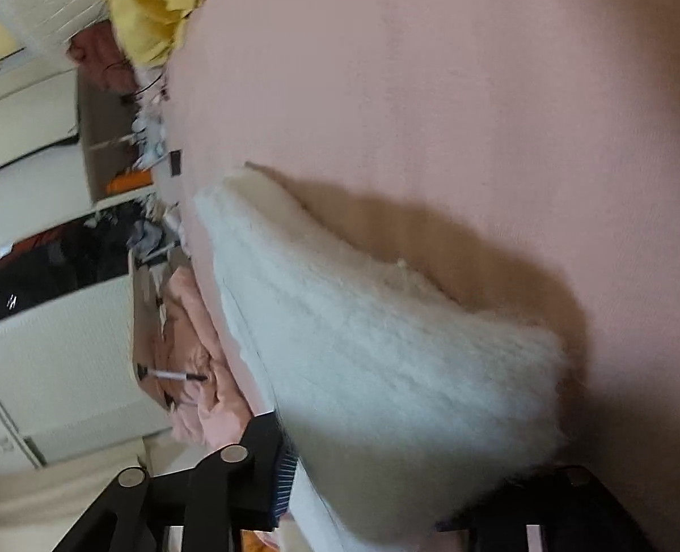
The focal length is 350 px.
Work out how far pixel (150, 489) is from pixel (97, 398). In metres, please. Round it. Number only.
1.92
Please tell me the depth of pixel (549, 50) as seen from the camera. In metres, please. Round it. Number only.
0.04
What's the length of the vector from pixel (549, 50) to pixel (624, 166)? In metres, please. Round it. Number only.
0.02
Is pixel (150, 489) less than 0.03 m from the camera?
no
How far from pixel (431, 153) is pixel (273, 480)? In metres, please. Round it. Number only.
0.08
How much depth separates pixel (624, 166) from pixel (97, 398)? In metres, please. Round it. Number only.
1.38
